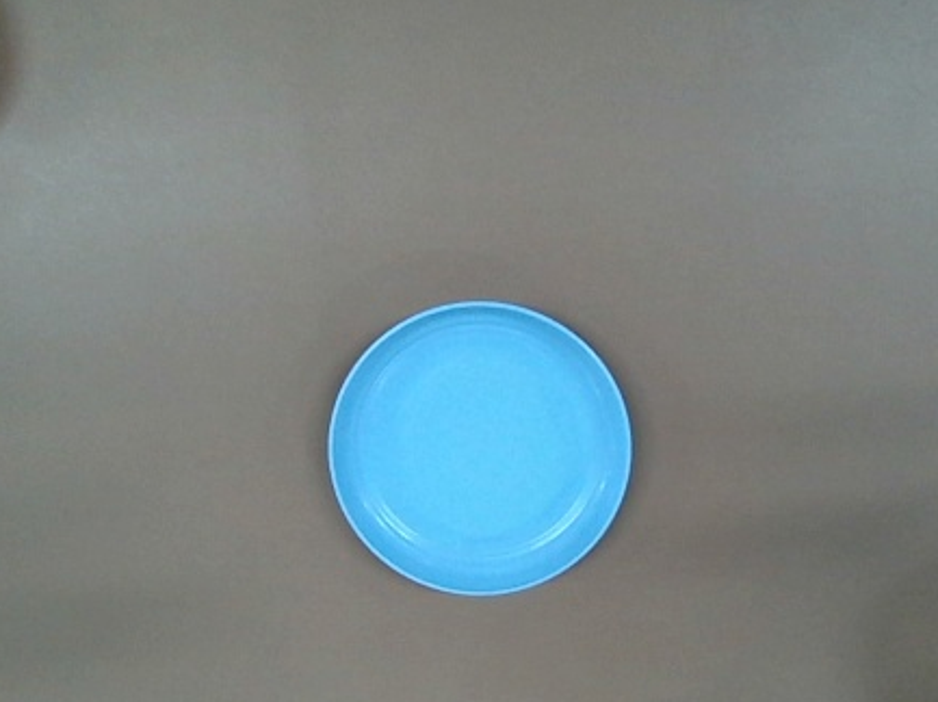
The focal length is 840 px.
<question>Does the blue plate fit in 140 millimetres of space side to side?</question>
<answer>No</answer>
